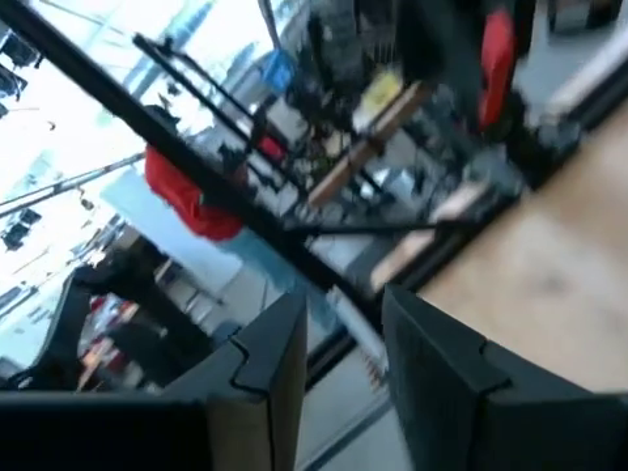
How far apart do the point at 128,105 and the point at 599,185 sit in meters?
0.644

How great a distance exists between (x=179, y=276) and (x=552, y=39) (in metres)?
5.831

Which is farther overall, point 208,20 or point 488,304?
point 208,20

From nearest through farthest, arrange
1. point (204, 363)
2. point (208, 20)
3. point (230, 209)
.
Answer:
point (204, 363) < point (230, 209) < point (208, 20)

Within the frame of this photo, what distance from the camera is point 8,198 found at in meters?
3.957

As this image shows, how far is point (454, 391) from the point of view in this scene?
6.8 centimetres

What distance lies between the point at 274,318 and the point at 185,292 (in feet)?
19.498

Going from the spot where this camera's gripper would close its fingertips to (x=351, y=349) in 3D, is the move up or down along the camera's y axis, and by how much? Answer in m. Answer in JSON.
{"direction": "down", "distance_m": 0.181}

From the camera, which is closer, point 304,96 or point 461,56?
point 461,56

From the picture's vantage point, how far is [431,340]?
0.076m

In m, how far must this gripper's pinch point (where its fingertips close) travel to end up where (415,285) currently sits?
0.620

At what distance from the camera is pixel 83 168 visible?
448.9cm

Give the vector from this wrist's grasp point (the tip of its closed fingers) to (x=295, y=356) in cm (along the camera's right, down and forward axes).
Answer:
(-1.3, 0.5, -2.9)

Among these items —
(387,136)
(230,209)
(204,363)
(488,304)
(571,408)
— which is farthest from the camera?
(387,136)

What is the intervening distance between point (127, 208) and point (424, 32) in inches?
219.71

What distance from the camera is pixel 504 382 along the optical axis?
0.201 feet

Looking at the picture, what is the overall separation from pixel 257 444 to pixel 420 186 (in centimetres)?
290.1

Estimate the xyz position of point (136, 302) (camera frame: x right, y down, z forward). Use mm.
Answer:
(-292, 111, 697)

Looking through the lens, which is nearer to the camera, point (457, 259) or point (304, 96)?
point (457, 259)

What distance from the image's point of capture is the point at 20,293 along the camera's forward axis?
468.9 cm

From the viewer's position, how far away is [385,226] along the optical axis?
671mm

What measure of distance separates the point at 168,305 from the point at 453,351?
723 millimetres

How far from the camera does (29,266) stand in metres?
4.786

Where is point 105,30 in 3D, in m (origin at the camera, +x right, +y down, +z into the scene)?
(-2.107, -2.066, 4.231)

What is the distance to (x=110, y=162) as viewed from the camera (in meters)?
4.732

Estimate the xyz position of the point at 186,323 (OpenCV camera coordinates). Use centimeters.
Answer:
(-22.6, 15.6, 75.1)

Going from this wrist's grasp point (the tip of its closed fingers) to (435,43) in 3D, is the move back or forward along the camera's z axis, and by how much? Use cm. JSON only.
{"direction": "forward", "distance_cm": 12.8}
